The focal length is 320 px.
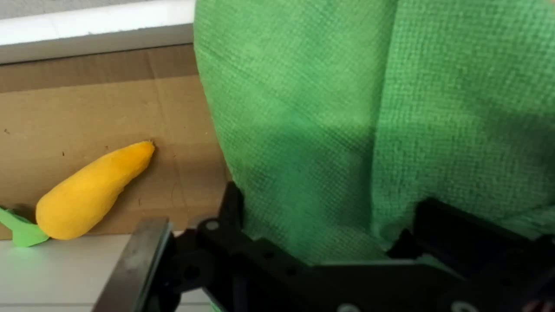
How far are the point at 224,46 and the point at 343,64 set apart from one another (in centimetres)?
5.2

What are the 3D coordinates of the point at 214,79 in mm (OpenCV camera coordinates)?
(-28, -34, 139)

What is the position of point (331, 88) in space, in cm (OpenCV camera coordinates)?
(2.4, -3.0, 14.0)

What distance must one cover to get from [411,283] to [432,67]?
0.08 m

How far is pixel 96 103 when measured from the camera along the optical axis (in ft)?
0.81

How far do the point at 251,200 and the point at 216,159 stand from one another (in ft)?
0.38

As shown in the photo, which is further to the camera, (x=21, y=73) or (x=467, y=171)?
(x=21, y=73)

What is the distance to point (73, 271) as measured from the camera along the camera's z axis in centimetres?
22.9

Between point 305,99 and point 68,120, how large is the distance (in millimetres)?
210

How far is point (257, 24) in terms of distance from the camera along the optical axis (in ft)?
0.44

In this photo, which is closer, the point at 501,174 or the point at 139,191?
the point at 501,174

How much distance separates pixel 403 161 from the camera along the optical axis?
13.6 cm

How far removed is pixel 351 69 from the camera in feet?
0.45

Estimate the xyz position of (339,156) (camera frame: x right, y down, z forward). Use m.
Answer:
(0.028, 0.000, 0.144)

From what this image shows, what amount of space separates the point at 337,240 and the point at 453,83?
3.33 inches

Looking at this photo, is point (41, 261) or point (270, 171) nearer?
point (270, 171)

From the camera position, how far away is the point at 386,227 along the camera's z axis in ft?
0.48

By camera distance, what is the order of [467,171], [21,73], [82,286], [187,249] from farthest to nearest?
1. [21,73]
2. [82,286]
3. [467,171]
4. [187,249]

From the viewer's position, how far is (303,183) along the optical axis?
0.15 meters

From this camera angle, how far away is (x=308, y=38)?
5.34 inches

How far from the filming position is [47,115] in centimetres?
25.2

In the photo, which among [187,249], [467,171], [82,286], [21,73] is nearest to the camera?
[187,249]

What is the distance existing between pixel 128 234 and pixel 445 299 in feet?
0.88
